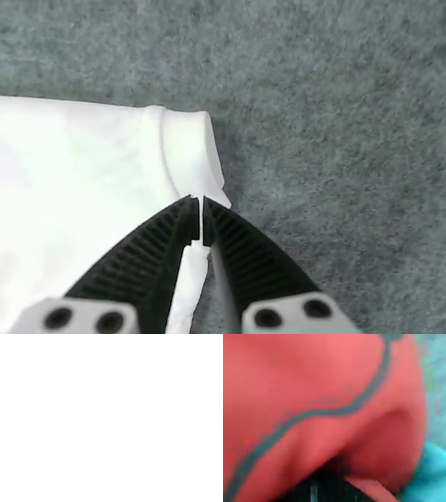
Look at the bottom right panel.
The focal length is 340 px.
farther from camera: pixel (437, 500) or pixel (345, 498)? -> pixel (437, 500)
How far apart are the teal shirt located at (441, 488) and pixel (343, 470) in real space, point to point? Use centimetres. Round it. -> about 4cm
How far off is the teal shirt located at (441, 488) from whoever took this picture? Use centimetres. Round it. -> about 13cm
